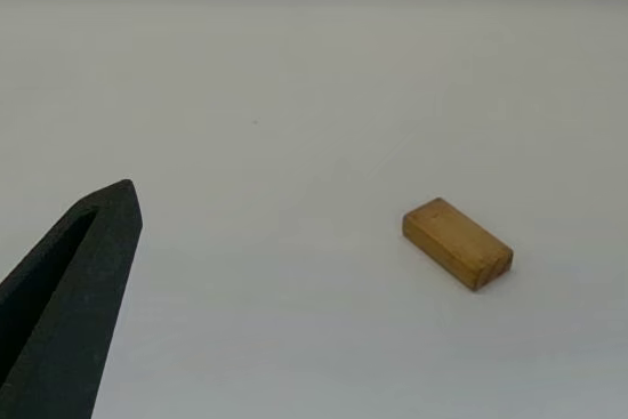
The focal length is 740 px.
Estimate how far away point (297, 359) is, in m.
0.351
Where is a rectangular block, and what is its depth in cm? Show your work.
Position in the image: (458, 244)
Opposite edges: (413, 210), (499, 276)
Apparent span = √((499 − 413)² + (276 − 210)²) = 108 px
Real span ≈ 6.1 cm
Distance from the camera = focal length × real span / apparent span = 740 × 6.1 / 108 = 41.8 cm
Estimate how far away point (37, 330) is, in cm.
8.8
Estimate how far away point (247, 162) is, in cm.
48.1
